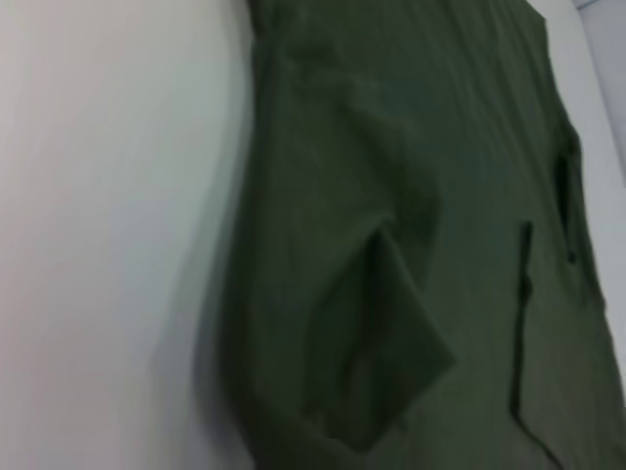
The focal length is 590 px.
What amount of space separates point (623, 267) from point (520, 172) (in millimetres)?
319

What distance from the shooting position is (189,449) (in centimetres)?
17.2

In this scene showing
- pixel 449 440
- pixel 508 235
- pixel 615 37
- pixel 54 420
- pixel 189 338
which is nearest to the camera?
pixel 54 420

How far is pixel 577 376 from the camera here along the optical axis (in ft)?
1.478

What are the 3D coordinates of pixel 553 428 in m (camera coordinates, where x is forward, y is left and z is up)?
(0.393, -0.161, -0.124)

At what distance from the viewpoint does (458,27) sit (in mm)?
492

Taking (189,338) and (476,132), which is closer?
(189,338)

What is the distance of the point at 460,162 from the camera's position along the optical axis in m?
0.406

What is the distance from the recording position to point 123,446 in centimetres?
15.7

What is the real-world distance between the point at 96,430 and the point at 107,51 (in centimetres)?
11.7

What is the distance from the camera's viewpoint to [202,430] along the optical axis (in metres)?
0.178

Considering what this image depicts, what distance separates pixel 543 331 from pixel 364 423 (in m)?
0.259

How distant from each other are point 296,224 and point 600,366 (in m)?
0.369

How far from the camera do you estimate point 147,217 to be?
0.185 metres

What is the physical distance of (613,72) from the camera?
102.7cm

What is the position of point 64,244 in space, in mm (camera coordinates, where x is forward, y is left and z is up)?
(161, 65, -1)

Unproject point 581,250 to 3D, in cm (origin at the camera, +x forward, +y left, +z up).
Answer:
(55.6, -25.4, -1.0)

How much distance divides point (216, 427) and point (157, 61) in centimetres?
12.6

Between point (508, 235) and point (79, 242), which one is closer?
point (79, 242)

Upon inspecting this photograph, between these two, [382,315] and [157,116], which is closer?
[157,116]

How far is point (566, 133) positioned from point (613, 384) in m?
0.288

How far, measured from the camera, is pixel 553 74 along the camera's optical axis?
0.703 m

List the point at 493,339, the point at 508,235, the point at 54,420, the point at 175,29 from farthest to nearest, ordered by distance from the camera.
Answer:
the point at 508,235
the point at 493,339
the point at 175,29
the point at 54,420
